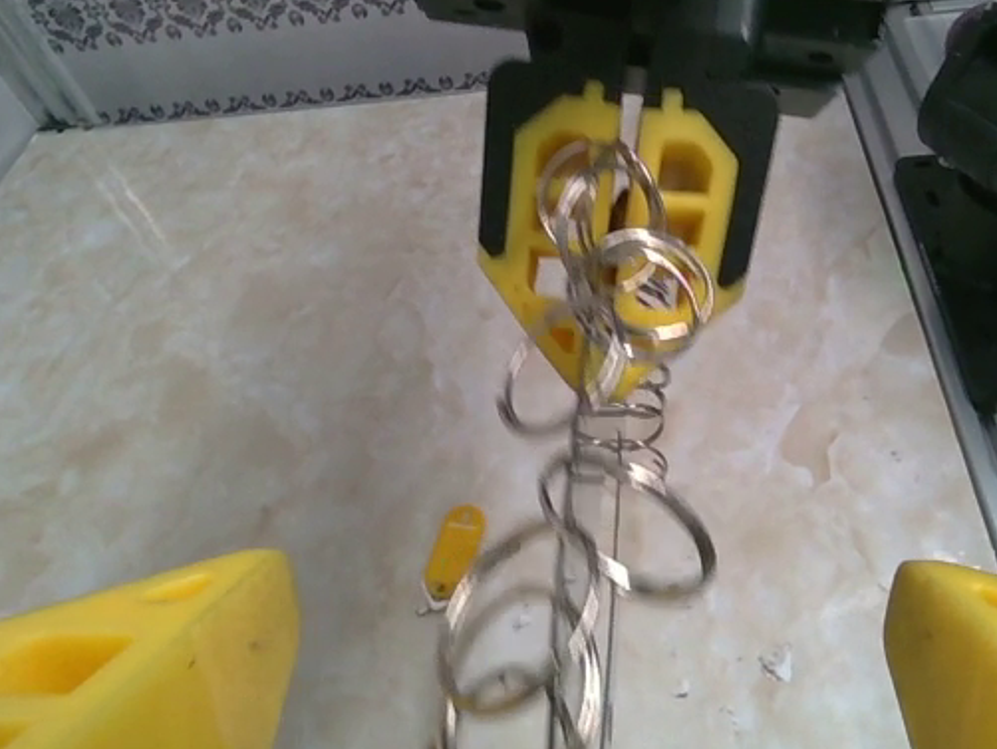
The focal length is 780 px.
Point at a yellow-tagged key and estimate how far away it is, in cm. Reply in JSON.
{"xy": [455, 547], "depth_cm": 38.2}
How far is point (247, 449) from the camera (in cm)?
44.3
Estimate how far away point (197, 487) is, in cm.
43.0
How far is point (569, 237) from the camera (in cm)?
15.7
